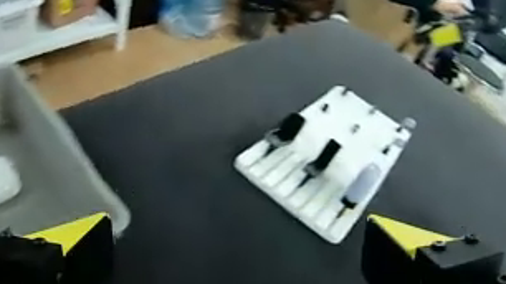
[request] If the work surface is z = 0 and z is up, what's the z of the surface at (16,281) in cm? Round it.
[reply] 23 centimeters
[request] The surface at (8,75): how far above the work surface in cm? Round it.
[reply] 7 centimeters
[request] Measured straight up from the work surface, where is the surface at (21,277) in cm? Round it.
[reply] 23 centimeters
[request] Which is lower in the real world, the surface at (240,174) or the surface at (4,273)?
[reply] the surface at (240,174)
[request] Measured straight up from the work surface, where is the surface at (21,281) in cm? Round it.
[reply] 23 centimeters
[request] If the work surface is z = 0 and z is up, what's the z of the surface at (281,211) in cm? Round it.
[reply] 0 centimeters
